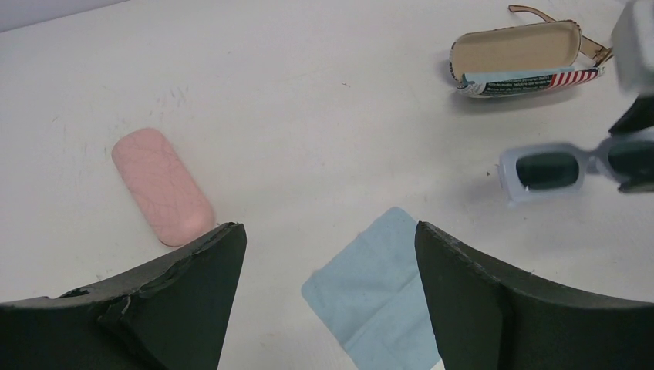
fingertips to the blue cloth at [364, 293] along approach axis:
4.9 centimeters
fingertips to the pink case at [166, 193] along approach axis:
13.7 centimeters
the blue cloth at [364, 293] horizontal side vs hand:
right
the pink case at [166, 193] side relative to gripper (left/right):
left
